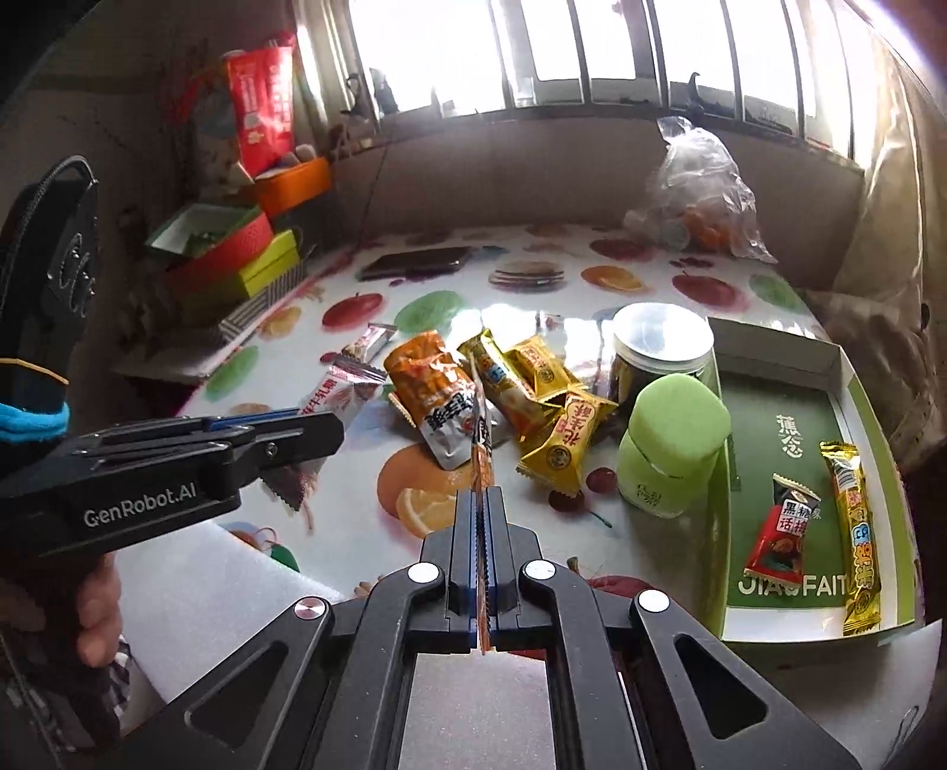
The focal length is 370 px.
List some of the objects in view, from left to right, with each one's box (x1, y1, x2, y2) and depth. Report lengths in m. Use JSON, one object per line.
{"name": "orange box", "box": [254, 158, 332, 219], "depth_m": 0.523}
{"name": "pink snack packet", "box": [298, 355, 387, 476], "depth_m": 0.159}
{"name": "black smartphone", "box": [357, 246, 472, 281], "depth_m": 0.487}
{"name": "yellow snack packet", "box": [458, 329, 551, 442], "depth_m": 0.254}
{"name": "yellow snack packet", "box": [507, 336, 581, 402], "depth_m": 0.263}
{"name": "yellow snack packet", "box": [517, 385, 617, 496], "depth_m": 0.208}
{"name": "jar with white lid", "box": [609, 303, 714, 418], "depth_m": 0.204}
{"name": "green plastic bottle", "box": [616, 374, 730, 518], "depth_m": 0.149}
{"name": "clear plastic bag", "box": [626, 116, 776, 263], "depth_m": 0.370}

